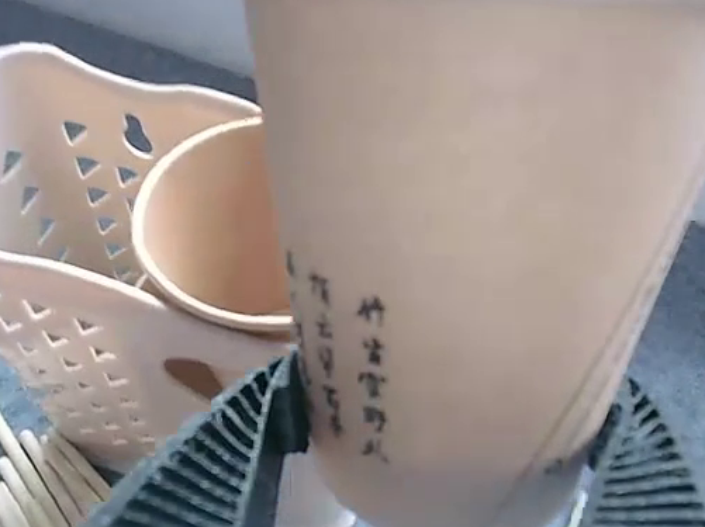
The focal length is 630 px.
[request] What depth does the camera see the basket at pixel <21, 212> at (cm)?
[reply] 23.2cm
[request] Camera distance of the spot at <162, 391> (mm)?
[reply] 203mm
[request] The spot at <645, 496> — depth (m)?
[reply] 0.086m
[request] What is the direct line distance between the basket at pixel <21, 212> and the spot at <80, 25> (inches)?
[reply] 12.5in
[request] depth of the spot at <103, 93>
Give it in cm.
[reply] 21.2cm
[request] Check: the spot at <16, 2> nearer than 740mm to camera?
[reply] Yes
